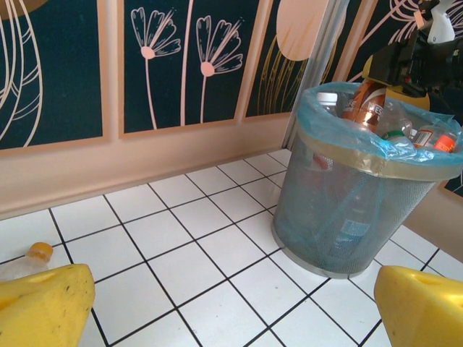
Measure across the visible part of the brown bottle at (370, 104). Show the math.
Actual size ≈ 5.1 cm
Opposite edges: (353, 97), (383, 110)
Size in pixels = sqrt((383 - 353)^2 + (110 - 97)^2) = 33 px
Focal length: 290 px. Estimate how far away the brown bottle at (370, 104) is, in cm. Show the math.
Distance = focal length * actual size / size in pixels = 290 * 5.1 / 33 = 44.8 cm
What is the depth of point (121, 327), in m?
0.384
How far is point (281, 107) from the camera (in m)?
0.895
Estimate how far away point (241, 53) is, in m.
0.684
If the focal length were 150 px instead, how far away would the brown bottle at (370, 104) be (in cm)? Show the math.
Distance = focal length * actual size / size in pixels = 150 * 5.1 / 33 = 23.2 cm
